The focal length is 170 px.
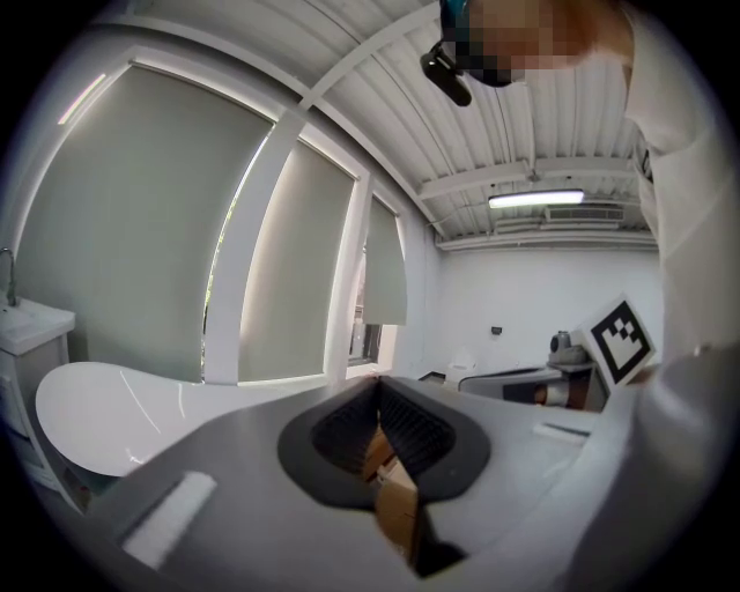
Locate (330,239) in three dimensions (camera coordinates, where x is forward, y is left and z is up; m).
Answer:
(1.579, 0.416, 0.506)

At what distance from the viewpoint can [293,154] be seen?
3.906ft

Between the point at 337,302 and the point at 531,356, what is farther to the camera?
the point at 531,356

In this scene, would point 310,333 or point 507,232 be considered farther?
point 507,232

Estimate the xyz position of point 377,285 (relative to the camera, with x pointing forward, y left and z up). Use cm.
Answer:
(205.7, -4.1, 9.9)

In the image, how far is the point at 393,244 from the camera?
2.34 meters

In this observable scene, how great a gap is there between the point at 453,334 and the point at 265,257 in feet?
10.30

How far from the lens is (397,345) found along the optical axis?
2.20 meters

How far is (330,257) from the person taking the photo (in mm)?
1585

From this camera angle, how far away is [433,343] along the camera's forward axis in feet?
10.37

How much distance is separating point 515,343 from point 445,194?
2685 millimetres

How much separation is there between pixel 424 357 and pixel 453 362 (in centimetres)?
52.0

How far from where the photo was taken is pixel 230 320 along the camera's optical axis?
844mm

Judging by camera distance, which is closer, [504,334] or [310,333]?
[310,333]

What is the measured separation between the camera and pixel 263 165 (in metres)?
0.91

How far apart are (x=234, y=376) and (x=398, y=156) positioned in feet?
8.33

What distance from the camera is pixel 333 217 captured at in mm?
1588
